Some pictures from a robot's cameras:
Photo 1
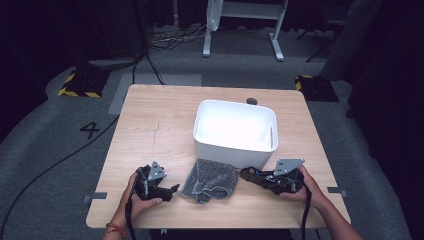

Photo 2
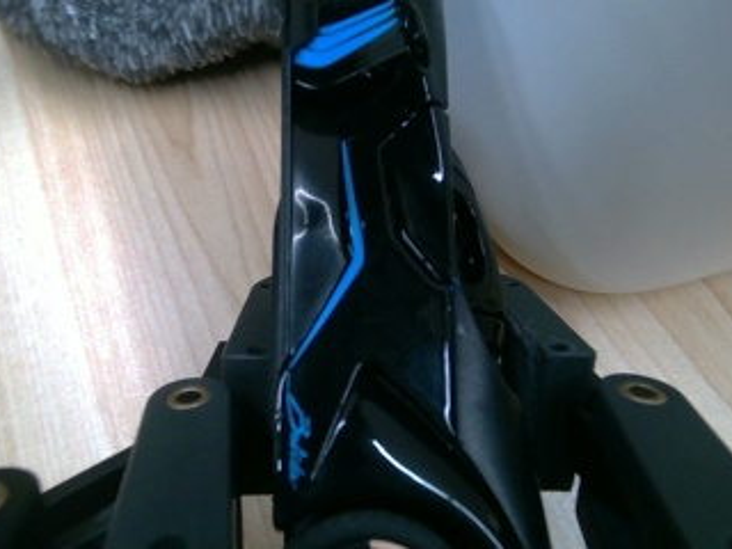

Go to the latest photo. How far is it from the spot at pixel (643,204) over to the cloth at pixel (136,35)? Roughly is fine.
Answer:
The distance is about 131 millimeters.
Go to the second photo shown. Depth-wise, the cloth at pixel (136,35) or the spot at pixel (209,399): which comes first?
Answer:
The spot at pixel (209,399) is closer to the camera.
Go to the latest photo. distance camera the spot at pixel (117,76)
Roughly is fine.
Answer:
Roughly 137 millimeters from the viewpoint.
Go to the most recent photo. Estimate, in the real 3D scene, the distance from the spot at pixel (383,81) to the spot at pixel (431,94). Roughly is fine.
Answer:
I'd say 7 millimeters.
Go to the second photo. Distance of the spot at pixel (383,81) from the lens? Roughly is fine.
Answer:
74 millimeters, roughly.
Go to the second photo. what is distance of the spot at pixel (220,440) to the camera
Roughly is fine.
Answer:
59 millimeters.
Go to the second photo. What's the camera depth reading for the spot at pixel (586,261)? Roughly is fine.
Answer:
About 117 millimeters.
